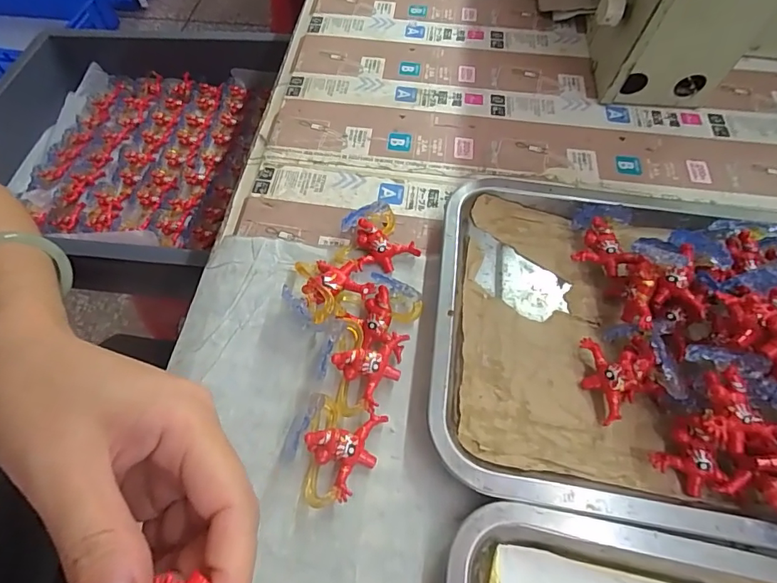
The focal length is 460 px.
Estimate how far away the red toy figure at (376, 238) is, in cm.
33.6
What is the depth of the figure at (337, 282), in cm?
31.6
